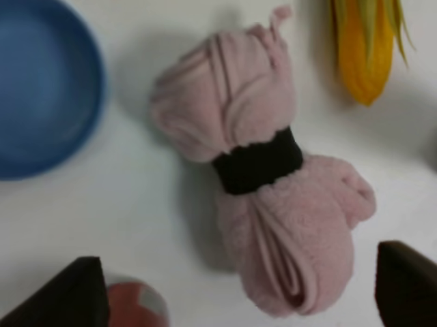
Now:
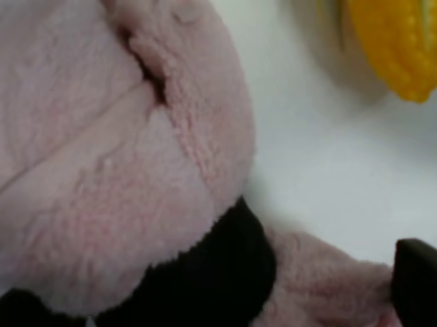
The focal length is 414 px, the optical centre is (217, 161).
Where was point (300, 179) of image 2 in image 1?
[301, 143]
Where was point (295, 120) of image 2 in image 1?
[302, 115]
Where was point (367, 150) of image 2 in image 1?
[333, 134]
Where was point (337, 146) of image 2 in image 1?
[320, 130]
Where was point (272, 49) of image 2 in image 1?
[296, 83]
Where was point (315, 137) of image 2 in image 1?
[310, 124]
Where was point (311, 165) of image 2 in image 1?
[307, 137]
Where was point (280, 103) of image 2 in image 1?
[296, 107]
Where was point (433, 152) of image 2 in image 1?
[364, 141]
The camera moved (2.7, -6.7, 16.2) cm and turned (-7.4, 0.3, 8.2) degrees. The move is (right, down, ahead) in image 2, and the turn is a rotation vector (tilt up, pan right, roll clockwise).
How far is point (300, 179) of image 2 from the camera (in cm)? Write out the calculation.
Match in image 1: (301, 143)
Lens distortion: small
With the camera's turn undone = (301, 143) rotated by (7.4, -0.3, -8.2) degrees = (293, 77)
Disparity in y = 77 - 179 = -102 px
Pixels from centre = 77 - 161 = -84 px
Depth = (focal length × move down - pixels from centre × move ahead) / disparity = (414 × (-6.7) - (-84) × 16.2) / (-102) = (-2773.8 - (-1360.8)) / (-102) = -1413 / (-102) = 13.9 cm
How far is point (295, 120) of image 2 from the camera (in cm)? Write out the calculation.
Match in image 1: (302, 115)
Lens distortion: small
With the camera's turn undone = (302, 115) rotated by (7.4, -0.3, -8.2) degrees = (290, 48)
Disparity in y = 48 - 120 = -72 px
Pixels from centre = 48 - 161 = -113 px
Depth = (focal length × move down - pixels from centre × move ahead) / disparity = (414 × (-6.7) - (-113) × 16.2) / (-72) = (-2773.8 - (-1830.6)) / (-72) = -943.2 / (-72) = 13.1 cm
